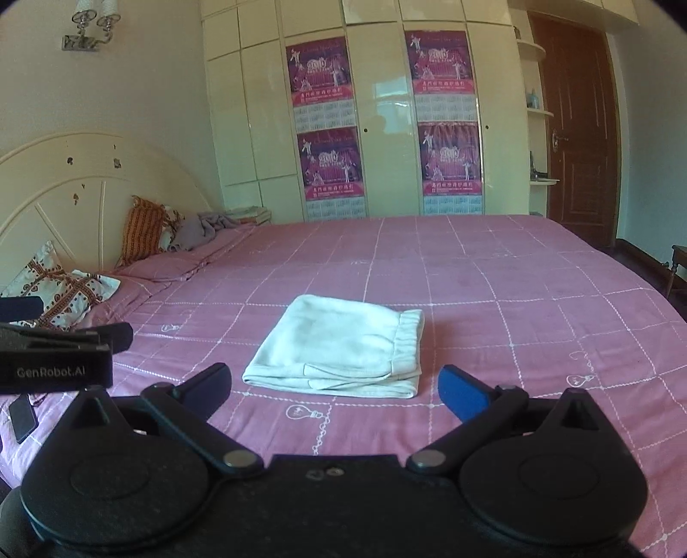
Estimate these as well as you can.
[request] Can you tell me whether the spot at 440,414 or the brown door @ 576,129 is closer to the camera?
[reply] the spot at 440,414
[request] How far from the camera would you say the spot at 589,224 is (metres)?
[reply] about 2.114 m
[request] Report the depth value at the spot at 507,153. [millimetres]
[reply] about 1654 mm
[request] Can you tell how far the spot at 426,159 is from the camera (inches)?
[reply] about 70.1 in
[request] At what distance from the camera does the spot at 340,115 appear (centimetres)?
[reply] about 174.5 cm
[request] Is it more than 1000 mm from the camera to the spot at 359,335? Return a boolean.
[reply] false
